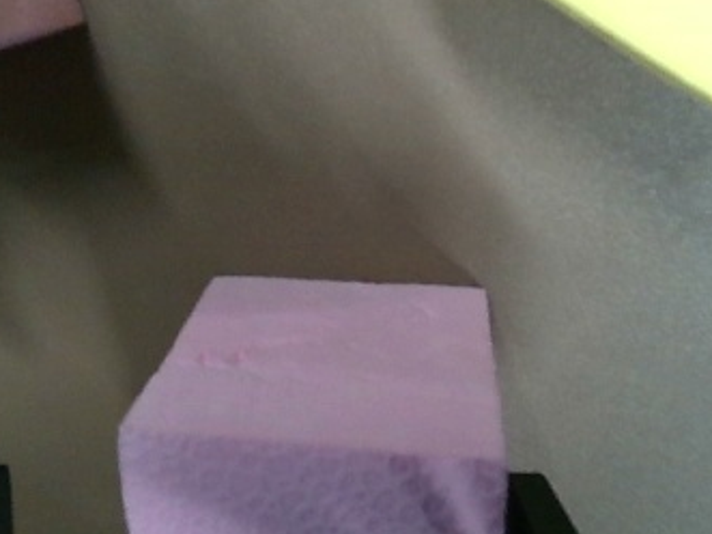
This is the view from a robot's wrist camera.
(1) Tell me the distance from the viewpoint to the pink block seen at (317,513). In cm, please. A rough figure will do. Spell it out.
Solution: thirteen centimetres
(2) Compare the depth of the spot at pixel (489,121) and the spot at pixel (463,464). Which is farther?
Solution: the spot at pixel (489,121)
(3) Measure the straight-line distance from the spot at pixel (218,444) to the spot at pixel (463,464). In cm, please. A rough figure will do. Spell it out.
Solution: four centimetres
(4) In this picture, how far from the camera is the spot at pixel (364,345)? In cm, please. A rough figure will do. Spell it out.
Solution: sixteen centimetres
(5) Find the depth of the spot at pixel (218,444). In cm, please. A rough figure will do. Spell it out.
Solution: thirteen centimetres
(6) The spot at pixel (11,203) — depth? In cm, please. A rough figure will do. Spell it out.
Solution: nineteen centimetres
